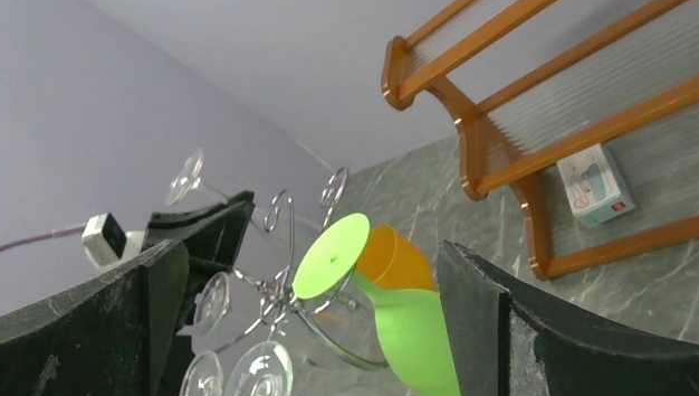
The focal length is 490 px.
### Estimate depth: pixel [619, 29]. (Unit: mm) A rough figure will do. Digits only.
511

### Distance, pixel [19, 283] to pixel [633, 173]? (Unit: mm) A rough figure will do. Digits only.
888

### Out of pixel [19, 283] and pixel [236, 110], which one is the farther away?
pixel [236, 110]

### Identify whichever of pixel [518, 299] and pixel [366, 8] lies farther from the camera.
pixel [366, 8]

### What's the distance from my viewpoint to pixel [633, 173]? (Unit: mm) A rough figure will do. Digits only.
594

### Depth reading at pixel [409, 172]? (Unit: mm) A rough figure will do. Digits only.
969

